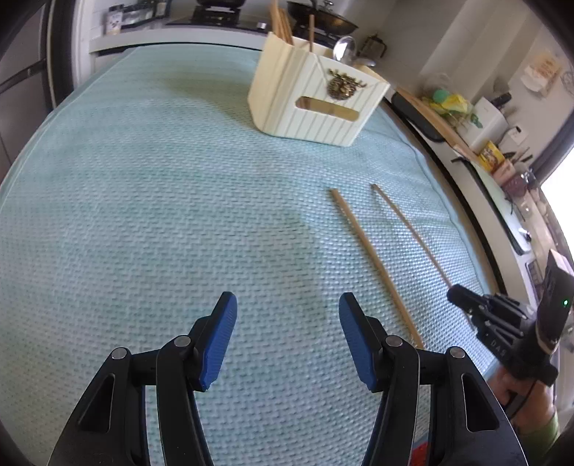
camera depth of the spot at [256, 203]: 20.9 centimeters.
the holder at [317, 99] depth from viewpoint: 24.1 centimeters.
the spot at [425, 279] camera distance: 23.6 centimeters.
